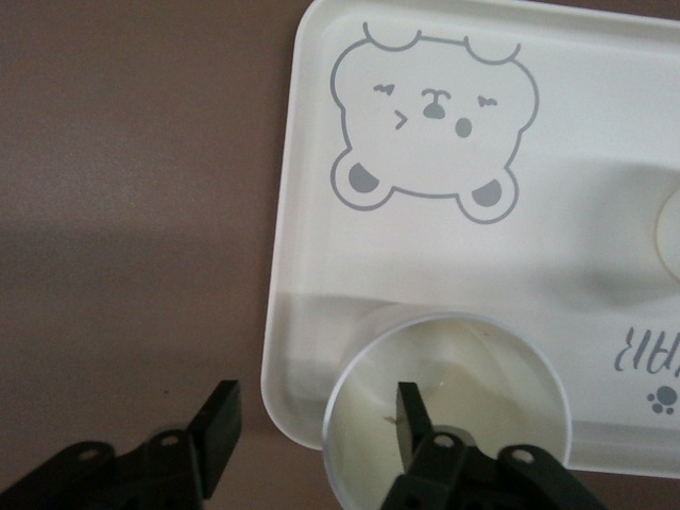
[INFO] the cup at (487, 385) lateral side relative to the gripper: Right
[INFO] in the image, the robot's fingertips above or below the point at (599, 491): Above
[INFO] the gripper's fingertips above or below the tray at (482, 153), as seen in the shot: Below
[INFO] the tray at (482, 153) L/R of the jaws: Right
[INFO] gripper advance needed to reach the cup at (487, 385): 1.1 cm
